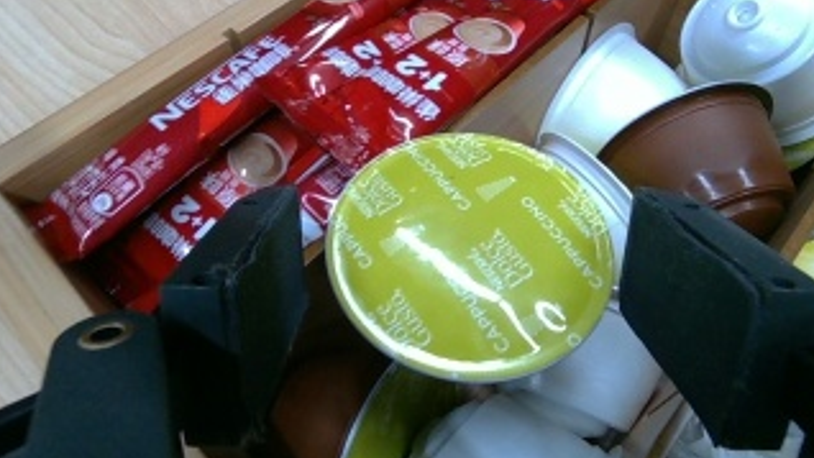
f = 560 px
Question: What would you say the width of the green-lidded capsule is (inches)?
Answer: Looks like 1.8 in.

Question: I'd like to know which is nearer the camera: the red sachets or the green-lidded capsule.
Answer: Should be the green-lidded capsule.

